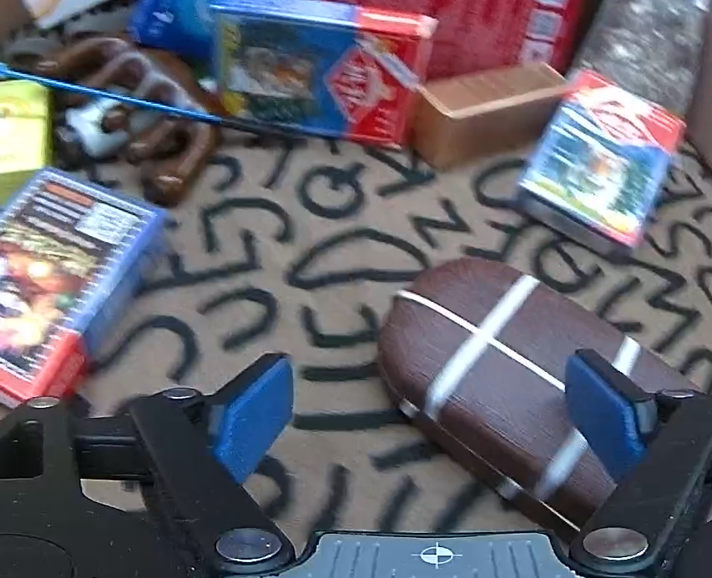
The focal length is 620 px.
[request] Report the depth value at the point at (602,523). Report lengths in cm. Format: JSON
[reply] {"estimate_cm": 6.6}
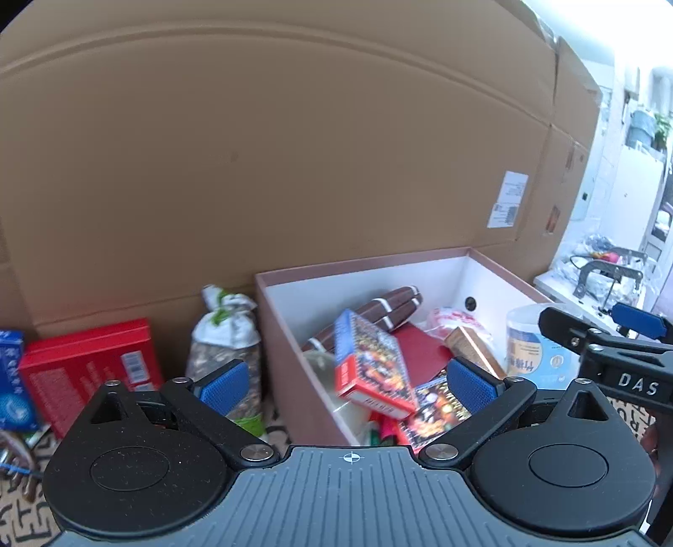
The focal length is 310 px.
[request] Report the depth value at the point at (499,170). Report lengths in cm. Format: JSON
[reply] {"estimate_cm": 36.7}
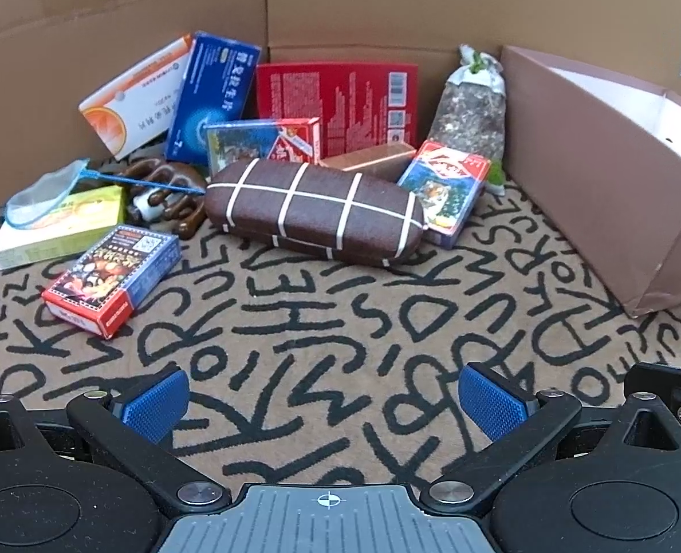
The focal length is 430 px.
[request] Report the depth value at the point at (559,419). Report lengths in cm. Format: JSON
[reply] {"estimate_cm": 8.2}
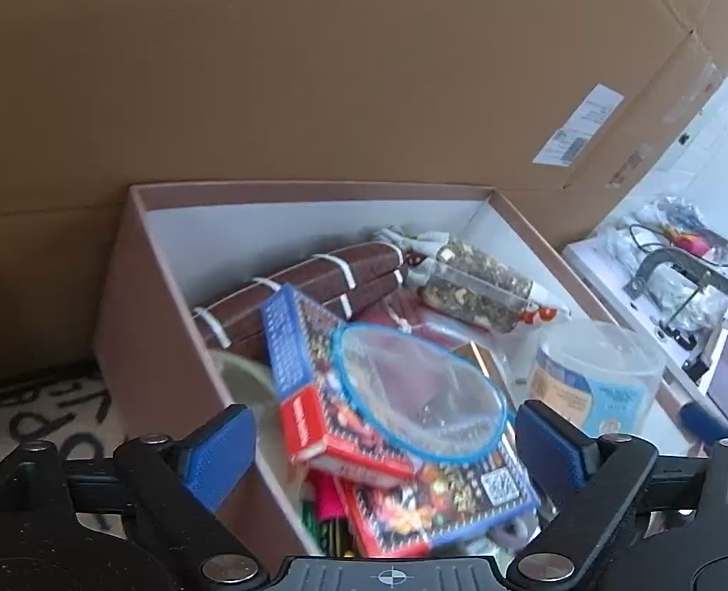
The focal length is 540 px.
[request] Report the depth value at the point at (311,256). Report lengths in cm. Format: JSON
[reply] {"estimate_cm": 32.6}
